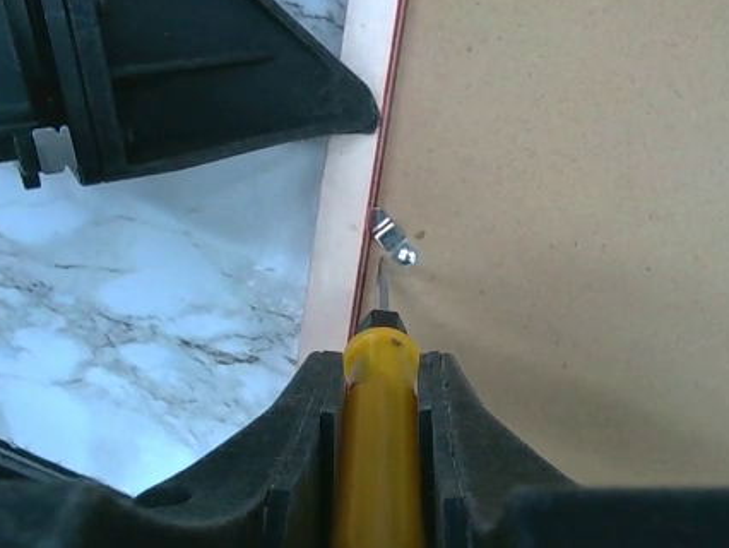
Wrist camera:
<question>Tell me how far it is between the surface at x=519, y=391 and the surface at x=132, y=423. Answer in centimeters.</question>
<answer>14.5 cm.</answer>
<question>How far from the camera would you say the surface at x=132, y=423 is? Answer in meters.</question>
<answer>0.259 m.</answer>
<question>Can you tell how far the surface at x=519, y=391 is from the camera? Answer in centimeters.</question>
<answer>22.2 cm.</answer>
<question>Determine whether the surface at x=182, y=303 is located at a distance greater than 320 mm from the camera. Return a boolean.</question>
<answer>False</answer>
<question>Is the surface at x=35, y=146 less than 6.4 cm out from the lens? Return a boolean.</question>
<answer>False</answer>
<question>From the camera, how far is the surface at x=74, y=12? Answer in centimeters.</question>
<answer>14.1 cm.</answer>
